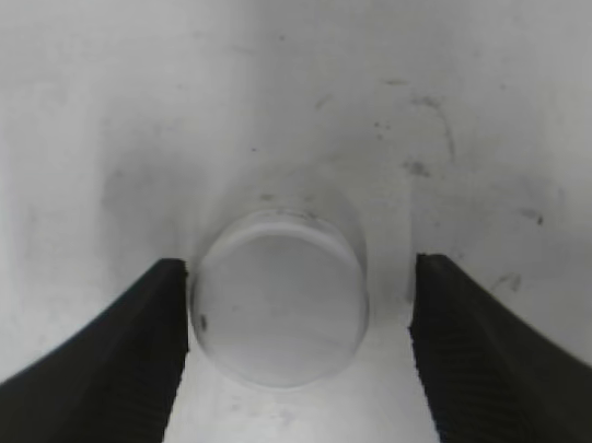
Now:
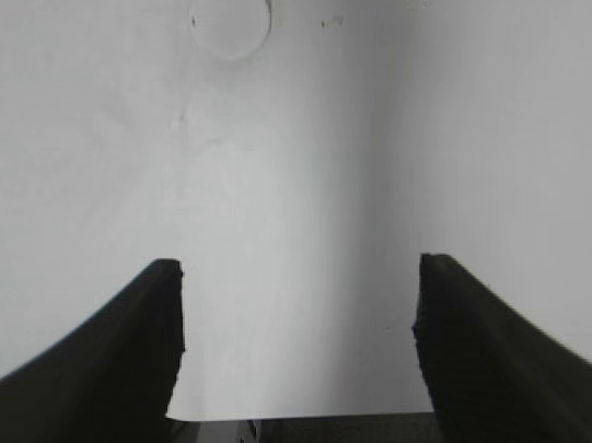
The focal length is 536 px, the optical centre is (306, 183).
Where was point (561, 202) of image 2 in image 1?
out of view
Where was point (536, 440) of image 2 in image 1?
on the gripper
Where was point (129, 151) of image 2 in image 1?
out of view
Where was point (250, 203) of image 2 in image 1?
out of view
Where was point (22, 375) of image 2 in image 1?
on the gripper
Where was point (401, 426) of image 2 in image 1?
out of view
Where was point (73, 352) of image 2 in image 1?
on the gripper
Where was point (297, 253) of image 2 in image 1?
out of view
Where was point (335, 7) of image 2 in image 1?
[471, 229]
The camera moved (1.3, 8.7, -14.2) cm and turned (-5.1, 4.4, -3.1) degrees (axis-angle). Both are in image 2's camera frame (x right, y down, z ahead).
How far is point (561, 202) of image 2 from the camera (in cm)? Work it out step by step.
Same point in image 1: out of view, so can't triangulate
Estimated depth ≈ 29.8 cm
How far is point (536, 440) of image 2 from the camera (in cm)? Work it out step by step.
Same point in image 1: it moves with the camera, so can't triangulate
Estimated depth ≈ 6.6 cm
